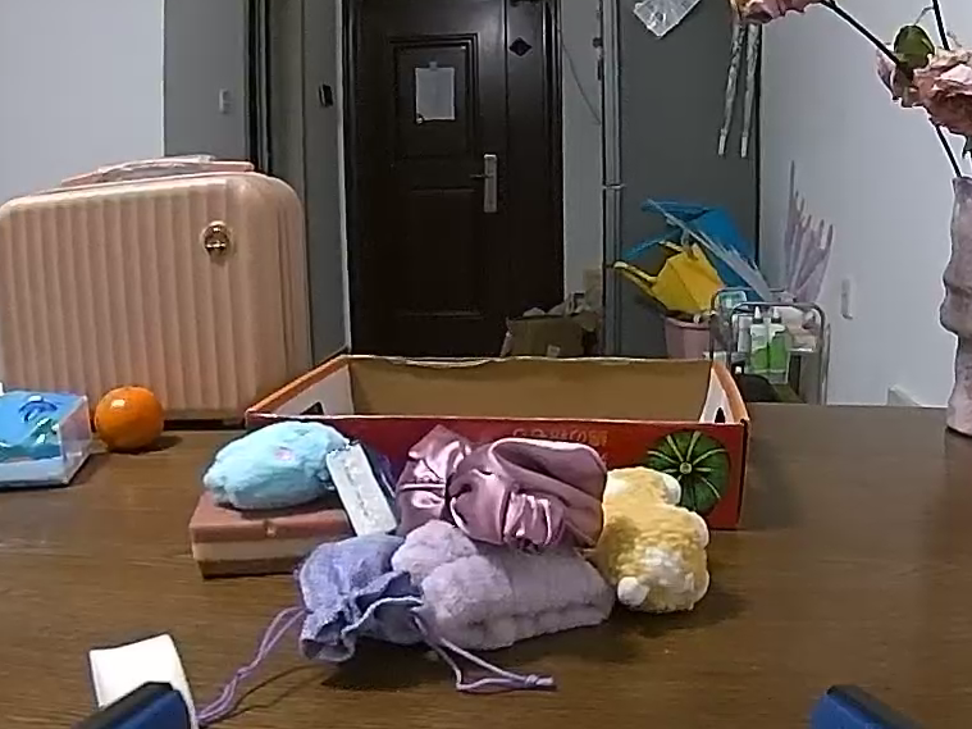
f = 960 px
To bring the mauve satin scrunchie toward the yellow plush toy, should the gripper drag it rightward in the image?
a. yes b. no
Answer:
a. yes
Suppose the yellow plush toy gets nudged to the left in the picture; would it end up more centred?
a. yes b. no
Answer:
a. yes
Starting at the mauve satin scrunchie and applying the offset to the lavender drawstring pouch twice, on which side of the lavender drawstring pouch do you land, left or right?
a. right b. left
Answer:
b. left
